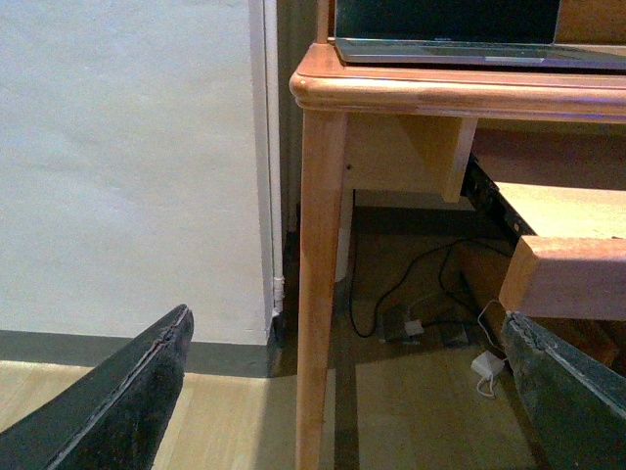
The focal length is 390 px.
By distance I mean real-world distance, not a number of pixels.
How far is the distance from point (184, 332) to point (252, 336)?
83.6 centimetres

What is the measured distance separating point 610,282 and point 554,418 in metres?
0.157

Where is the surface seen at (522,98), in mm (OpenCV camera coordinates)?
(162, -110, 299)

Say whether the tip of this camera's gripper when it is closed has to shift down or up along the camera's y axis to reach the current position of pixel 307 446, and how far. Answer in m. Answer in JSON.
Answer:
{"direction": "down", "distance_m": 0.287}

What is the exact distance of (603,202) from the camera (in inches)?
12.12

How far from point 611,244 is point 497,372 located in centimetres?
85.6

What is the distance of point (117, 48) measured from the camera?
584 mm

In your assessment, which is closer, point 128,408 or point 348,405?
point 128,408

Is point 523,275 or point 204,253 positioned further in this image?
point 204,253

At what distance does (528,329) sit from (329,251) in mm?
316

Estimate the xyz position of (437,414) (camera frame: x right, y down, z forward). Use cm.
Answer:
(28.1, 39.1, 87.2)

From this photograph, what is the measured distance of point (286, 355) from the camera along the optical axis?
101.2 cm

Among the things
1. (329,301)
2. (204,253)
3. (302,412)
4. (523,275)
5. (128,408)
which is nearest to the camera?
(128,408)

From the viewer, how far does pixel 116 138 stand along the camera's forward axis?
0.656 meters

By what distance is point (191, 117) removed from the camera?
63.9 centimetres

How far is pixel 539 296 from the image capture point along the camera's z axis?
21.0cm

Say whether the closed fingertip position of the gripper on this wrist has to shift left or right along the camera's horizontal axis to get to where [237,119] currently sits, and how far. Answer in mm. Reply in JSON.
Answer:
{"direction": "left", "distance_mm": 133}

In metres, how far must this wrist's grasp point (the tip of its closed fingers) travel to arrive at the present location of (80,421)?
0.061

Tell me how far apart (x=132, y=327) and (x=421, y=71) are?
2.726ft

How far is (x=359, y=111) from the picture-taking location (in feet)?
1.027

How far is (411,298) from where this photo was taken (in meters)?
1.220

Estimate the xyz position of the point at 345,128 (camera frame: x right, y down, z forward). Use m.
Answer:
(0.028, -0.096, 0.336)

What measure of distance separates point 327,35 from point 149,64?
0.275 metres

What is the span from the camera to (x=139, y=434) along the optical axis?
0.249 feet

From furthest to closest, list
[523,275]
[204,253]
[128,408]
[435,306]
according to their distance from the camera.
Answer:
[435,306] → [204,253] → [523,275] → [128,408]

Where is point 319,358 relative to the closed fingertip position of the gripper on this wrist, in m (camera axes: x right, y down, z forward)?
(-0.001, 0.125, 0.383)
